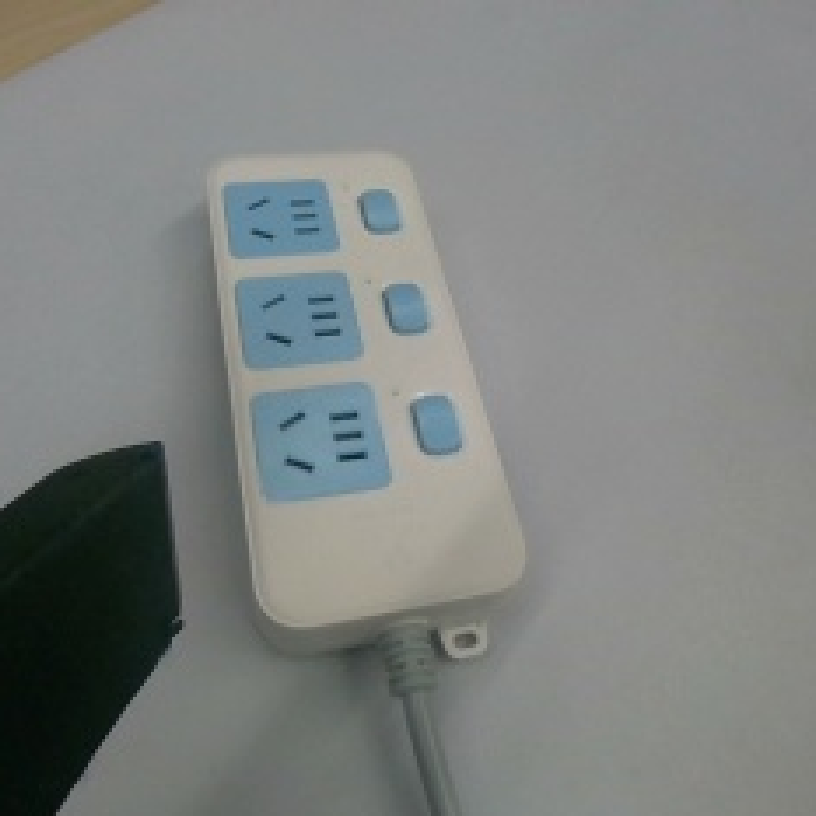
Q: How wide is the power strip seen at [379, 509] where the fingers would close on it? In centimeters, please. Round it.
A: 7 centimeters wide.
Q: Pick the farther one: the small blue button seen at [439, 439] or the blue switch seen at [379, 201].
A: The blue switch is deeper.
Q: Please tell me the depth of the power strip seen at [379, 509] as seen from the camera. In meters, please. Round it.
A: Maybe 0.20 meters.
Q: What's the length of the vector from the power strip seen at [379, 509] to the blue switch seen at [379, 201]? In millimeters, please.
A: Looks like 112 millimeters.
